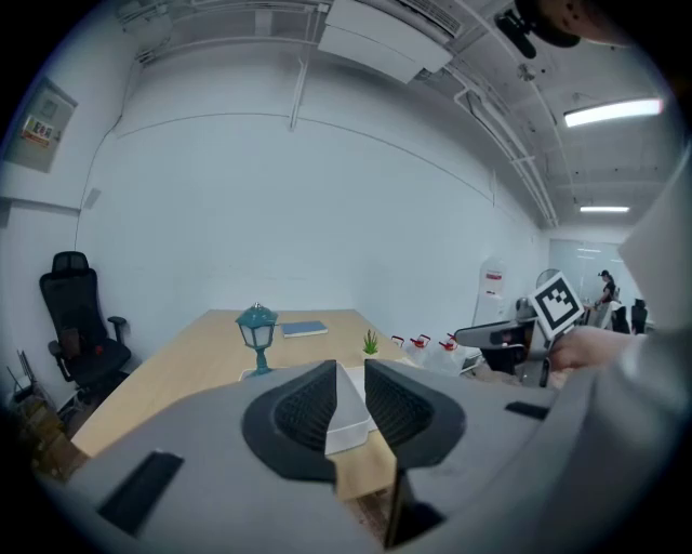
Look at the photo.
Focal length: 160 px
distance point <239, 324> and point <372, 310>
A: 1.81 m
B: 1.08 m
B
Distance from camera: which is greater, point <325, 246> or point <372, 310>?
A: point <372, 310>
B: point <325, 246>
A
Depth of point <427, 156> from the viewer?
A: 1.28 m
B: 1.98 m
A
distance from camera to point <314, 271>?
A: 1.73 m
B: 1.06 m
B
